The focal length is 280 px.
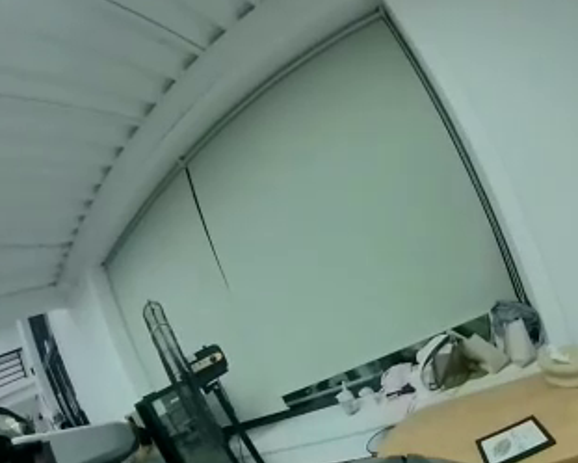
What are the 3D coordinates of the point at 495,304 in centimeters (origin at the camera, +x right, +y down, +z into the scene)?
(100.8, 31.6, 111.0)

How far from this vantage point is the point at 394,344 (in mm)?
1441

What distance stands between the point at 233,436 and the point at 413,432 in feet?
6.083

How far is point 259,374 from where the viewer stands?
1.952 m

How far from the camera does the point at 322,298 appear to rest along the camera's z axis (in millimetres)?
1690

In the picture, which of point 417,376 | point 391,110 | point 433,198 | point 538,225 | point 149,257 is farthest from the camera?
point 149,257

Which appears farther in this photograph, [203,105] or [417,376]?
[203,105]

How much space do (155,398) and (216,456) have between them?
1.966 ft

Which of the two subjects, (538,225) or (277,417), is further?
(277,417)

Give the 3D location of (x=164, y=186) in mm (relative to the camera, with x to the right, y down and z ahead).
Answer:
(-1024, -388, 2514)

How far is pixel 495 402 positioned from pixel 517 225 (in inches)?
30.12

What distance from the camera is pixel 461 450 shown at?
0.527m

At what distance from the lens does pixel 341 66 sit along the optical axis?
5.687 ft

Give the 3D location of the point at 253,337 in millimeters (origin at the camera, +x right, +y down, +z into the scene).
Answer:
(-277, 717, 1966)

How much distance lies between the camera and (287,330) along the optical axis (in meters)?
1.817

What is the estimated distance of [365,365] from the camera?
1.527m

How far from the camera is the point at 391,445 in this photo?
77.3cm

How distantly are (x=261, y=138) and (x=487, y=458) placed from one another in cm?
207.4

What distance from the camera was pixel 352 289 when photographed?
159.3 cm

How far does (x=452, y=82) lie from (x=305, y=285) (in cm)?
135.1

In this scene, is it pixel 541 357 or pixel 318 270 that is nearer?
pixel 541 357

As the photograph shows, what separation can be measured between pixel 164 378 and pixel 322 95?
8.844ft

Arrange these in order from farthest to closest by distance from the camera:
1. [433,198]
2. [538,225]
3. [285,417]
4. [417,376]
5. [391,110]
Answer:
[285,417], [391,110], [433,198], [417,376], [538,225]
